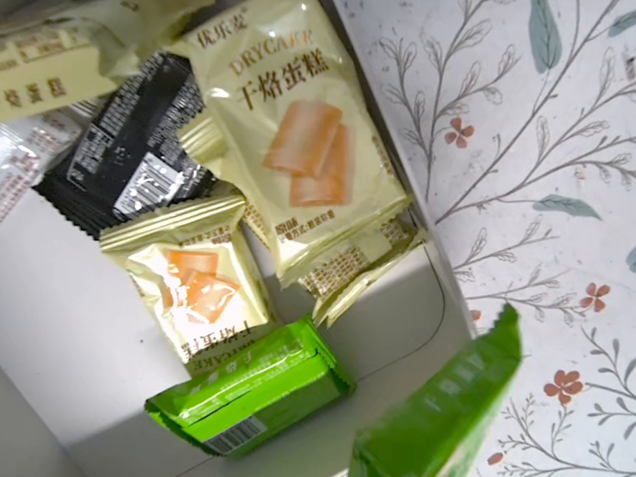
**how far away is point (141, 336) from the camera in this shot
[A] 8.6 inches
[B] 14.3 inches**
A

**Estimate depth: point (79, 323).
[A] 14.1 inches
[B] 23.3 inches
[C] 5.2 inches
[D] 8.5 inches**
D

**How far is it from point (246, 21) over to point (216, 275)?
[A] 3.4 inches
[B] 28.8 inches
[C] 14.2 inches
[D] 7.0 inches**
A

